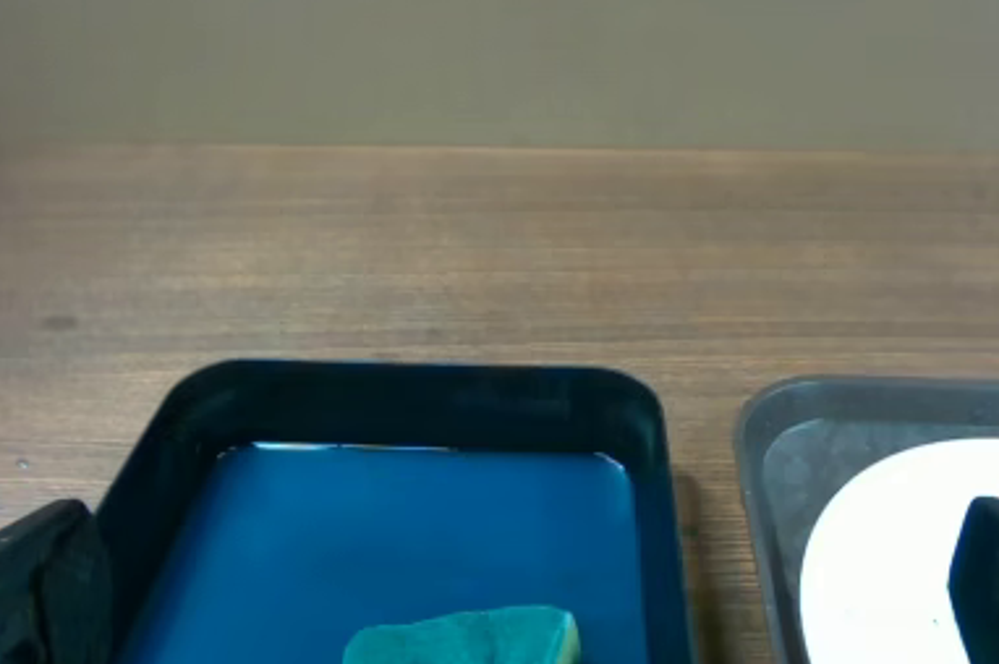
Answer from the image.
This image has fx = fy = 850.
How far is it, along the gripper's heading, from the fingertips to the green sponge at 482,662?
Approximately 8.6 centimetres.
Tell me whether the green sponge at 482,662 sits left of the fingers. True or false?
True.
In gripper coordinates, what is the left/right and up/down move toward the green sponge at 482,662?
1.4 centimetres left; 13.2 centimetres down.
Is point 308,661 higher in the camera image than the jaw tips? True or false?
False.
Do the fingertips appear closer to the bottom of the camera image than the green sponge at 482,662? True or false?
False.
